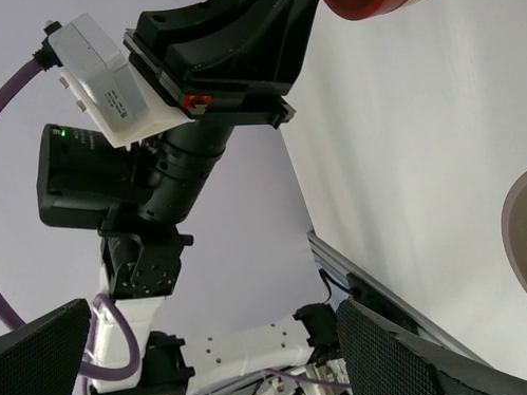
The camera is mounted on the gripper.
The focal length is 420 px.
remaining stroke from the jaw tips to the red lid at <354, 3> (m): 0.198
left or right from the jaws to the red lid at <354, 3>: right
